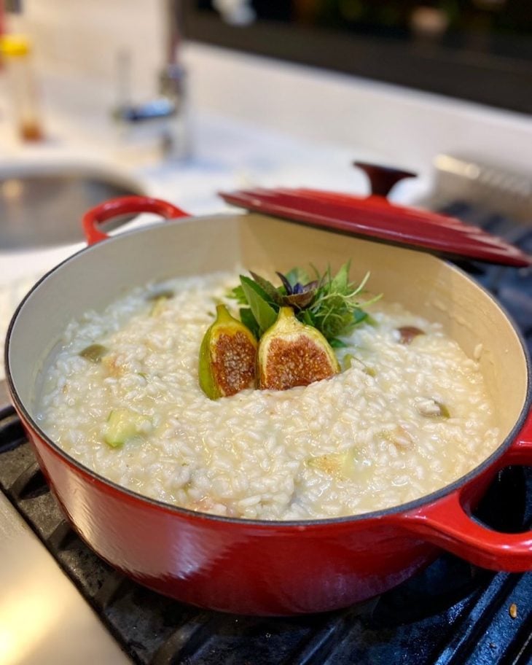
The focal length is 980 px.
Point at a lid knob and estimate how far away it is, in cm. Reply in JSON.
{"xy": [382, 177], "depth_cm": 74.4}
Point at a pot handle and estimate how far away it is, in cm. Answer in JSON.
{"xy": [124, 210], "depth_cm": 69.7}
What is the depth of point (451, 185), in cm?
94.1
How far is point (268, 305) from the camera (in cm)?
62.3
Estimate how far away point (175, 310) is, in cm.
67.9
